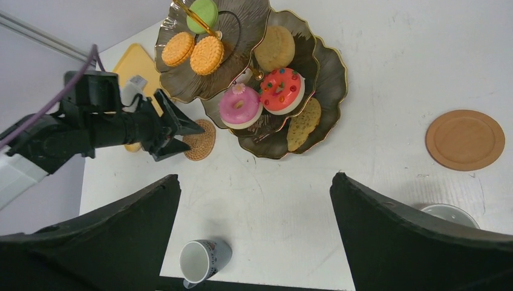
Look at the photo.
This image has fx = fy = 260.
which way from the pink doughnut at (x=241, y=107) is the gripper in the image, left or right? right
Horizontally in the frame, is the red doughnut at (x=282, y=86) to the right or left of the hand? right
